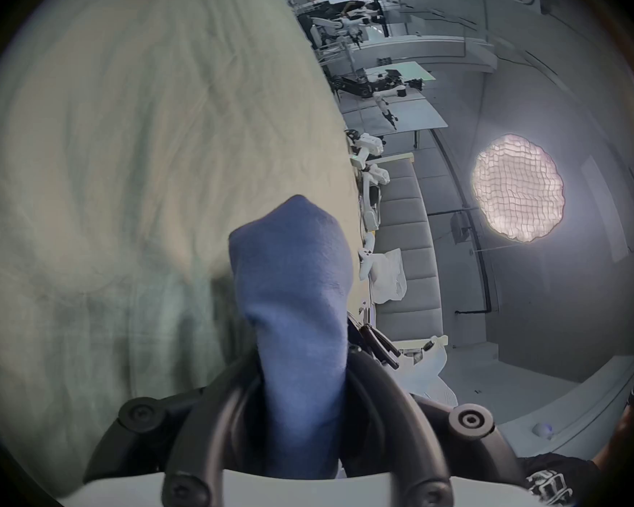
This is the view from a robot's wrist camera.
* **nearer of point 429,89 and point 344,148:** Point 344,148
* **range to point 399,176:** 118.0 cm
* **farthest of point 323,170 and point 483,166:** Point 483,166
* **foreground pick, point 404,175 vs point 404,84:** Point 404,175
* **point 323,170 to point 429,89 dist:** 761.2 cm
* **3D distance between point 344,148 and point 404,84:** 225.0 cm
* **true distance point 483,166 to point 399,176:** 79.8 cm
